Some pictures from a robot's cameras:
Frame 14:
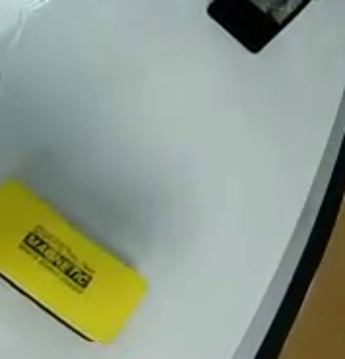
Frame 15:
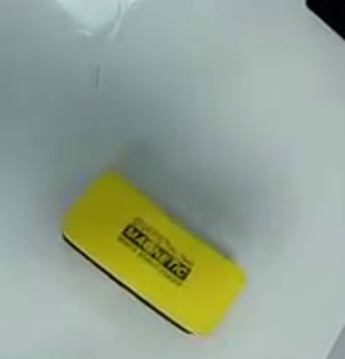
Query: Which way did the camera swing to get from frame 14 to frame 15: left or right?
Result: Left
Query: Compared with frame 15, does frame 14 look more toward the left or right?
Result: Right
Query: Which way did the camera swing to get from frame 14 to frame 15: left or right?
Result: Left
